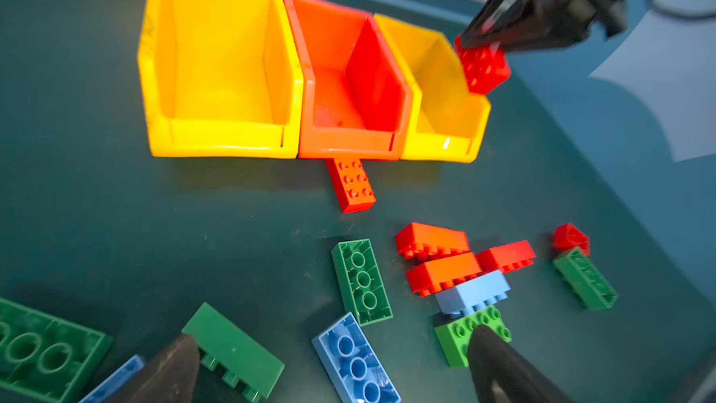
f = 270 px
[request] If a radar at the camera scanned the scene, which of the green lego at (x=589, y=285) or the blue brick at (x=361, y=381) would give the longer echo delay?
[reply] the green lego
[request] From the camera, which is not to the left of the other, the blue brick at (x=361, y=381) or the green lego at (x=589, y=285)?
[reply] the green lego
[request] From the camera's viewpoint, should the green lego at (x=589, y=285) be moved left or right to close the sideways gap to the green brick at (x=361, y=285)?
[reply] left
